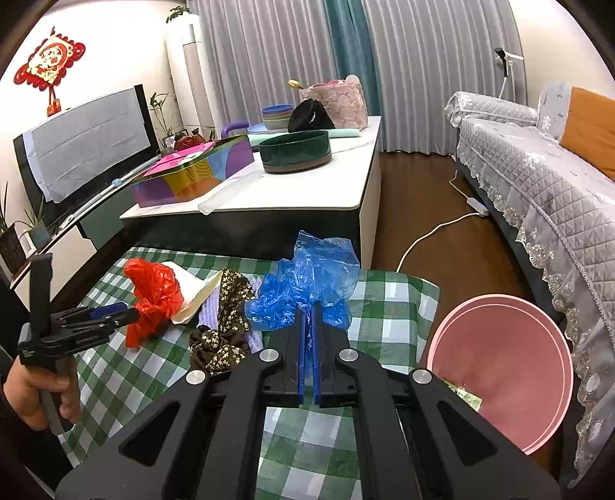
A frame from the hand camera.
- 3D dist pixel (142, 382) to pixel (301, 285): 27.6 cm.
- 3D dist the blue plastic bag at (307, 280) to the red bag at (153, 300): 24.9 cm.
- 3D dist pixel (488, 309) to pixel (456, 269): 47.5 cm.
